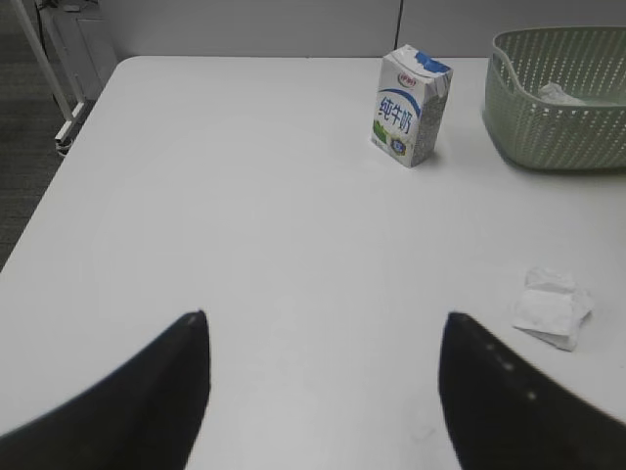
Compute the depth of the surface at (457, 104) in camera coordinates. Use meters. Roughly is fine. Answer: About 0.60 m.
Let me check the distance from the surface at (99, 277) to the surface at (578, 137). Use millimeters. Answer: About 461 mm.
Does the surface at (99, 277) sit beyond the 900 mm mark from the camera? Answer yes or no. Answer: No.
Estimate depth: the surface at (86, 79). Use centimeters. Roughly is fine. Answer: About 160 cm.
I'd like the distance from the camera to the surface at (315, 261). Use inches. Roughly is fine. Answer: About 17 in.
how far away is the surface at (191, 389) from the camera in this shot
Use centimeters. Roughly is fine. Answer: About 10 cm.
